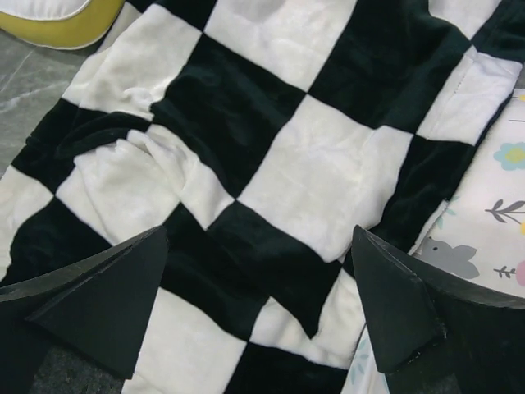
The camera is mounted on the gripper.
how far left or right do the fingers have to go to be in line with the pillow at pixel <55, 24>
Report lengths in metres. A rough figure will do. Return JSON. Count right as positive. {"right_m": -0.24}
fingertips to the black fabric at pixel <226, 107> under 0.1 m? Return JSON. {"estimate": false}
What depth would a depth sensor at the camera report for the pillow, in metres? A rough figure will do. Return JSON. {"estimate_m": 0.37}
